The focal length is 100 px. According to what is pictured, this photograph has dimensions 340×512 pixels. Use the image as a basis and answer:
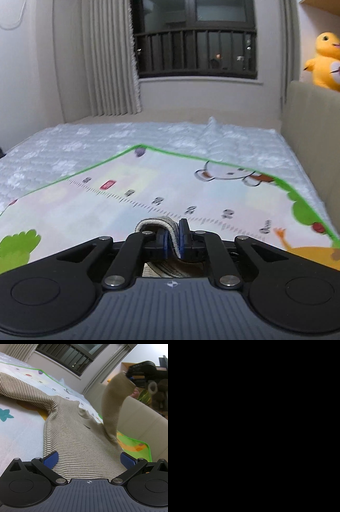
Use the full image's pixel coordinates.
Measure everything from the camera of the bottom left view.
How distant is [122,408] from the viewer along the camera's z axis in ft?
2.583

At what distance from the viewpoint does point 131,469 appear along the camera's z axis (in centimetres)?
7.0

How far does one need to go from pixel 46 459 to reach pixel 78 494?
6.5 centimetres

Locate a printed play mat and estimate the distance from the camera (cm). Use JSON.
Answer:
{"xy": [8, 424], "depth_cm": 12.2}

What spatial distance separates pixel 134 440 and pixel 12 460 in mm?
645

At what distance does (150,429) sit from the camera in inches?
20.65

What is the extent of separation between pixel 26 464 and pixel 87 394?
143.7 cm

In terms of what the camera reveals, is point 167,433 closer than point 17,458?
No

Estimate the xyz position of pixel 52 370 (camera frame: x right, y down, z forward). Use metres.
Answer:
(-0.669, -1.193, 1.689)

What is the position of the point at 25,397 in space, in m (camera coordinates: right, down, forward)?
(-0.121, -0.064, 0.169)

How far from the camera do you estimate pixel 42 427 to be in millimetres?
180

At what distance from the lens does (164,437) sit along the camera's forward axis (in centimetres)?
43.0

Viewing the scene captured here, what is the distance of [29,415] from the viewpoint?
18.1cm

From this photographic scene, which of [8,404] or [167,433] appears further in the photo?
[167,433]

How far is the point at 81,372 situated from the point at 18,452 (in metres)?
2.246

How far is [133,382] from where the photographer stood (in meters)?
0.259

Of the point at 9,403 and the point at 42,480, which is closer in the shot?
the point at 42,480

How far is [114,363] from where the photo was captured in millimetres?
1759
